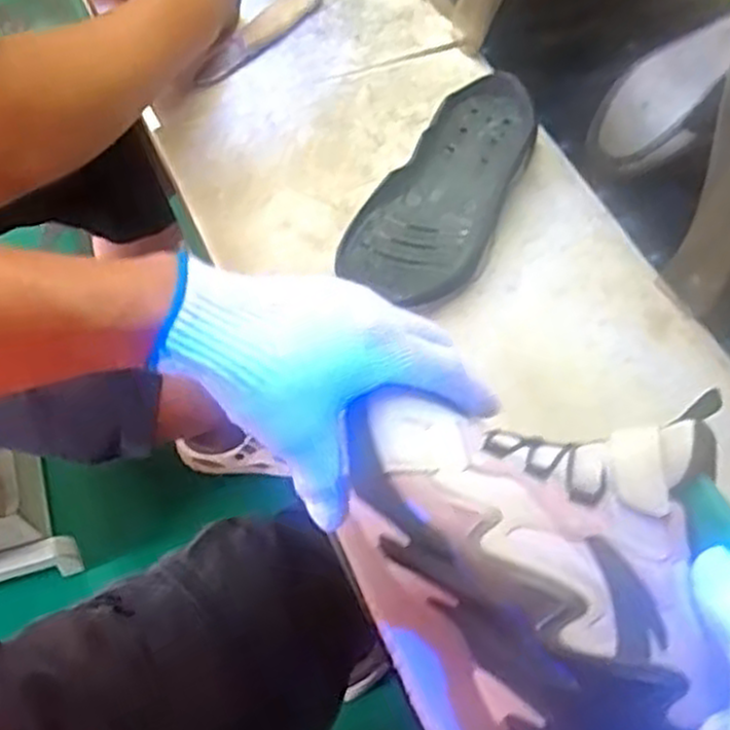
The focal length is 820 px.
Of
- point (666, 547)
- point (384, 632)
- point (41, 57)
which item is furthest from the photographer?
point (41, 57)

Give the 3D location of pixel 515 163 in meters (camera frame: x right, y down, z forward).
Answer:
(0.119, -0.159, 0.651)

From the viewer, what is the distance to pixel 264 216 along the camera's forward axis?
0.63 meters

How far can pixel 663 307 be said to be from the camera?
1.940ft

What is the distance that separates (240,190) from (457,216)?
17.0 cm

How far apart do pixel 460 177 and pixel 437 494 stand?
0.31 m

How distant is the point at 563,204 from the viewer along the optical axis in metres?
0.64

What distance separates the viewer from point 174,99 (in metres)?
0.70

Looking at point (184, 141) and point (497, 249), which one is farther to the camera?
point (184, 141)

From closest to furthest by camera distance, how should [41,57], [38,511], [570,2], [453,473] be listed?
1. [453,473]
2. [41,57]
3. [570,2]
4. [38,511]

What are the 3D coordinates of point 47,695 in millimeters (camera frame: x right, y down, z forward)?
(-192, 200, 496)

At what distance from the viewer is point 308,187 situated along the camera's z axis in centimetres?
64.6

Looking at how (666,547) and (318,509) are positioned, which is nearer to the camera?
(666,547)

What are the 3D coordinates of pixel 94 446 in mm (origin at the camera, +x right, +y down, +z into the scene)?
(-220, 66, 668)

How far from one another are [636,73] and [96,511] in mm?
1025

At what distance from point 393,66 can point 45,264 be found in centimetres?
44.1

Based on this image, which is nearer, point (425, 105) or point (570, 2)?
point (425, 105)

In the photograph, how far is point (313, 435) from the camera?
1.386ft

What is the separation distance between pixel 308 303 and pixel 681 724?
0.863 feet

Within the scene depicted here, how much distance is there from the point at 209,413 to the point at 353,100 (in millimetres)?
294

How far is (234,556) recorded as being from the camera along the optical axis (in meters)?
0.65

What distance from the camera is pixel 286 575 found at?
655 mm

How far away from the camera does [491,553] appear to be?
0.39m
